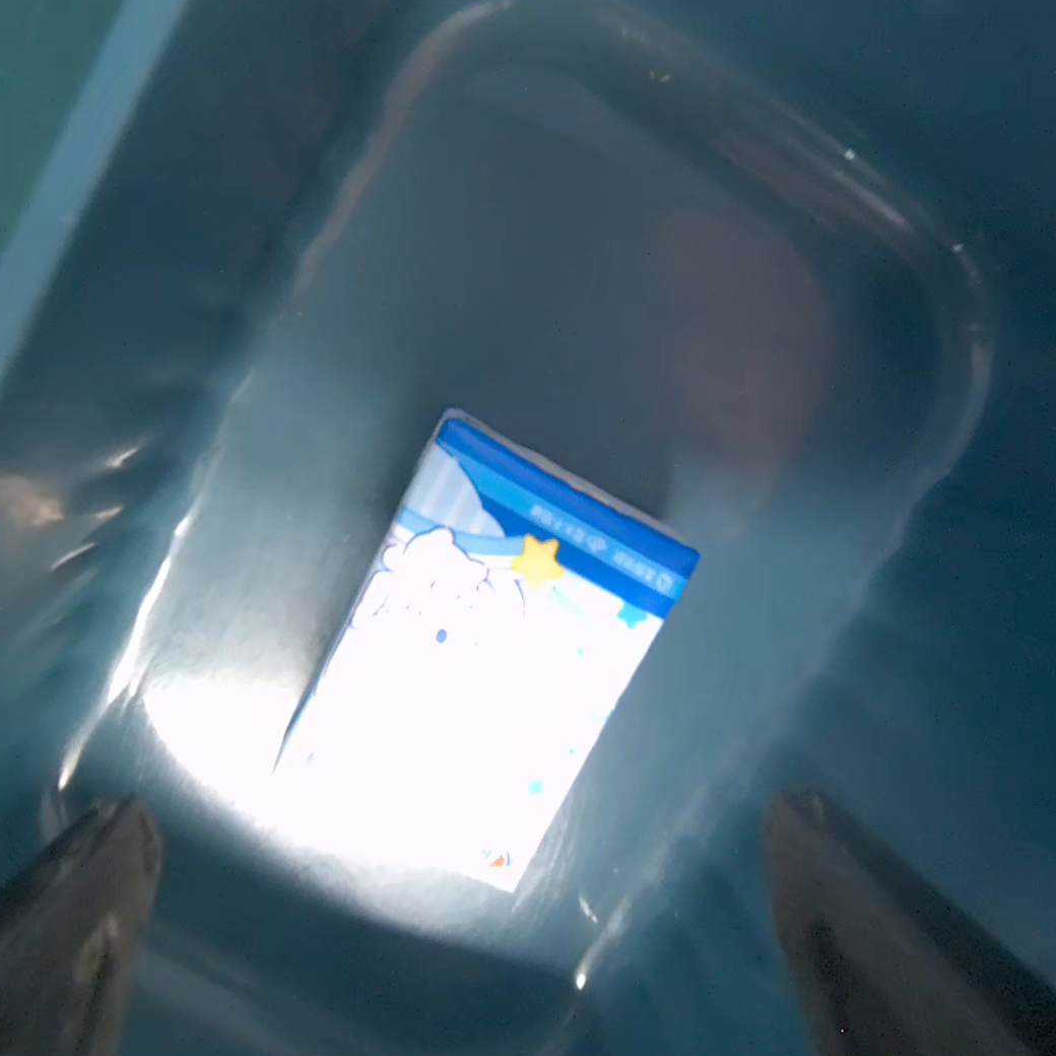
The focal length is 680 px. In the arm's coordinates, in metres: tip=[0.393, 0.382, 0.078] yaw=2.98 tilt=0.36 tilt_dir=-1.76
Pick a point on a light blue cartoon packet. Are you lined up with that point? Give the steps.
Light blue cartoon packet: at (524, 586)
Going straight down, the gripper lands at: (448, 729)
Offset right in the picture: about 0.014 m
Offset up in the picture: about 0.026 m
Picture right, in the arm's axes = (cos(yaw), sin(yaw)) = (cos(2.98), sin(2.98)) = (-0.987, 0.161)
Picture up, in the arm's axes = (-sin(yaw), cos(yaw)) = (-0.161, -0.987)
Move = offset right * picture right + offset up * picture up = 0.014 * (-0.987, 0.161) + 0.026 * (-0.161, -0.987) = (-0.018, -0.023) m
Target = tip + move = (0.393, 0.382) + (-0.018, -0.023) = (0.375, 0.359) m
Length of the move = sqrt((-0.018)^2 + (-0.023)^2) = 0.029 m
Lined up (within 0.02 m)? 0.029 >= 0.02, so no
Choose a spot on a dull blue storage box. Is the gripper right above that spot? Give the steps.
Dull blue storage box: at (883, 209)
Going straight down, the gripper lands at: (448, 729)
Offset right in the picture: about 0.088 m
Offset up in the picture: about 0.093 m
Picture right, in the arm's axes = (cos(yaw), sin(yaw)) = (cos(2.98), sin(2.98)) = (-0.987, 0.161)
Picture up, in the arm's axes = (-sin(yaw), cos(yaw)) = (-0.161, -0.987)
Move = offset right * picture right + offset up * picture up = 0.088 * (-0.987, 0.161) + 0.093 * (-0.161, -0.987) = (-0.102, -0.078) m
Target = tip + move = (0.393, 0.382) + (-0.102, -0.078) = (0.291, 0.304) m
Length of the move = sqrt((-0.102)^2 + (-0.078)^2) = 0.128 m
Lined up (within 0.02 m)? 0.128 >= 0.02, so no
